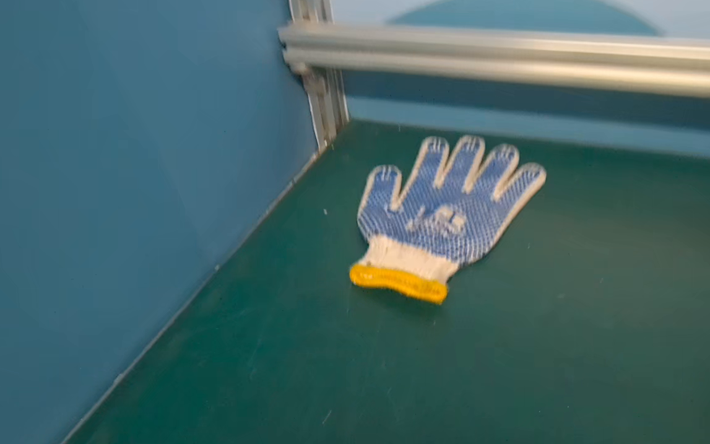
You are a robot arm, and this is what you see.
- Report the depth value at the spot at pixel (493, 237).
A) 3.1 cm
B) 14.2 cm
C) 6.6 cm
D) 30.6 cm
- D
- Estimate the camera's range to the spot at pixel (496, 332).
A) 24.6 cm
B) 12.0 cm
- A
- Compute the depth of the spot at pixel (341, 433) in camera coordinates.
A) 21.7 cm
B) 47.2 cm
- A
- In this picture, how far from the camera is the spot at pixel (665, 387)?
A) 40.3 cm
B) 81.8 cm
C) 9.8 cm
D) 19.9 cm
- D
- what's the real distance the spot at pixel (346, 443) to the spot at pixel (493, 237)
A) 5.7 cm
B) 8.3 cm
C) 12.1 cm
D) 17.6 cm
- D
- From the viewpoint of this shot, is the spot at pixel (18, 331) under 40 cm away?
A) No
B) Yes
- B
